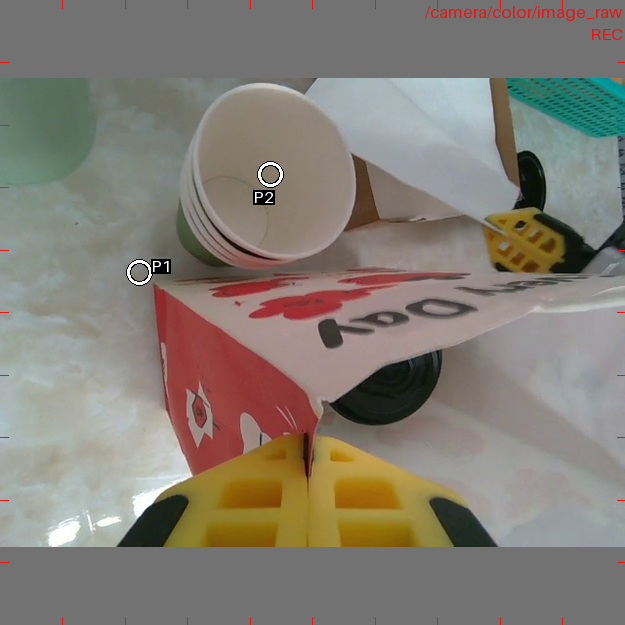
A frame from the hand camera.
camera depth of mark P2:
0.263 m
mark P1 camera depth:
0.309 m
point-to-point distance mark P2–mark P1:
0.135 m
